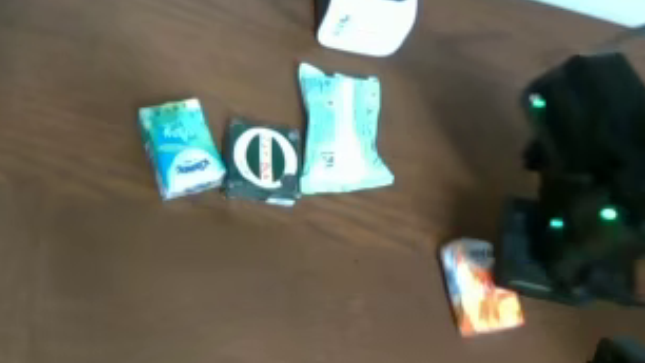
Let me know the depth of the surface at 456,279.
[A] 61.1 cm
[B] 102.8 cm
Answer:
[A]
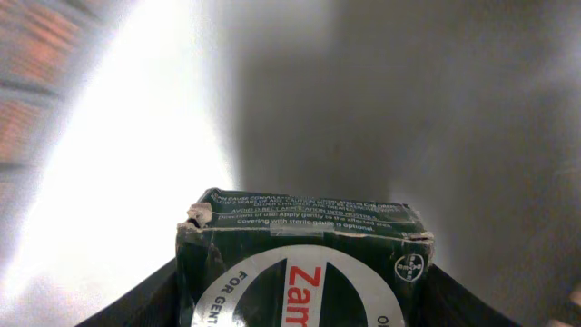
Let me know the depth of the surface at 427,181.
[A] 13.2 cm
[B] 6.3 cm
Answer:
[A]
